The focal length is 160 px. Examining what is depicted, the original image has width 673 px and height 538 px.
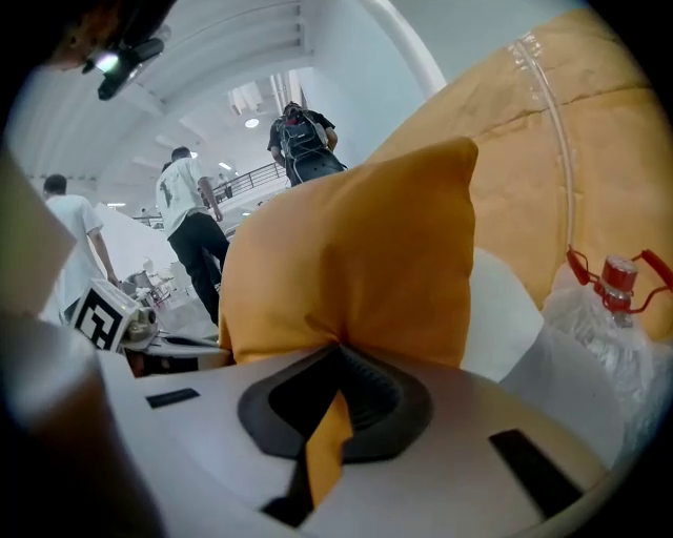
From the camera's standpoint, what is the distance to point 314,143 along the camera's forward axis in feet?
3.232

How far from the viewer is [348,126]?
117.6 centimetres

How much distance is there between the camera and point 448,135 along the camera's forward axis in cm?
40.9

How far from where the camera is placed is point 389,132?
74.1 centimetres

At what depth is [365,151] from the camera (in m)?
1.098

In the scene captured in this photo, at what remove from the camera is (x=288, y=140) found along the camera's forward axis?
3.142 feet

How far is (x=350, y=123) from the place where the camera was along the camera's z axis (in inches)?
44.00

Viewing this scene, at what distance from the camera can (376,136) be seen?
872mm

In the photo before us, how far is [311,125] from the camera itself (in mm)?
960
